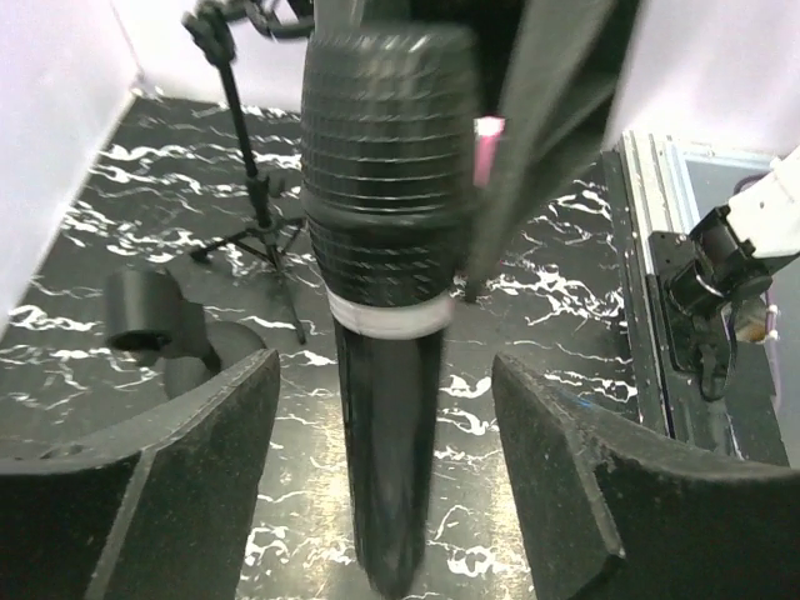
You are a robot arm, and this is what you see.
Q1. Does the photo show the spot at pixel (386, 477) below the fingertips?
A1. Yes.

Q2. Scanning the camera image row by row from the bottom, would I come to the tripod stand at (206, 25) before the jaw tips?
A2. No.

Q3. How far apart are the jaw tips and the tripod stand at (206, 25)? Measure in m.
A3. 0.290 m.

